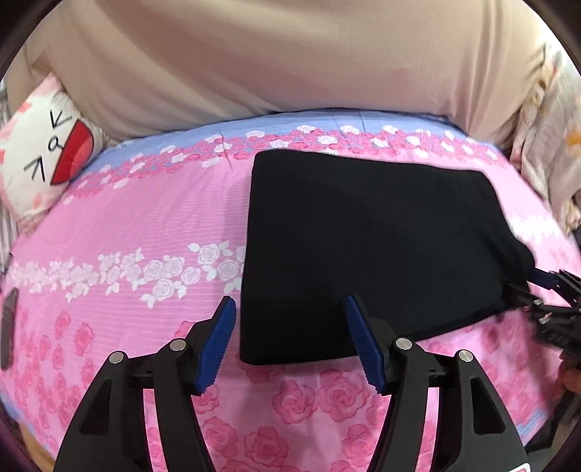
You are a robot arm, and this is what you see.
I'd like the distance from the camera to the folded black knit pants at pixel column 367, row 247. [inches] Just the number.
7.2
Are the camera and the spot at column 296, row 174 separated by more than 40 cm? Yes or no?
No.
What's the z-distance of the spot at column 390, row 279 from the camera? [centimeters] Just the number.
16.6
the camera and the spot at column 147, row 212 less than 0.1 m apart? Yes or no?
No.
